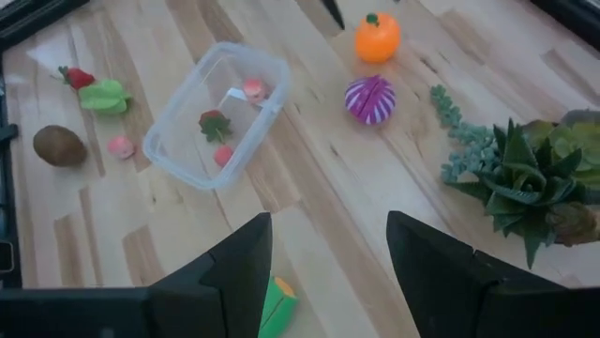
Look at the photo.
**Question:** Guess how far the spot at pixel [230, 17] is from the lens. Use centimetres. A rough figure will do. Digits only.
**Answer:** 47

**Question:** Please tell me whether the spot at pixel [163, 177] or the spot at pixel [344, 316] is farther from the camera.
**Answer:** spot at pixel [163, 177]

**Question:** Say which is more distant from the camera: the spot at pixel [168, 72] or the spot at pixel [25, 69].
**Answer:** spot at pixel [25, 69]

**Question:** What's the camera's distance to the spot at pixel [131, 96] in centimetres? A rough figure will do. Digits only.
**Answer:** 46

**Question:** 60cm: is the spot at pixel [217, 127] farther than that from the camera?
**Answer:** Nope

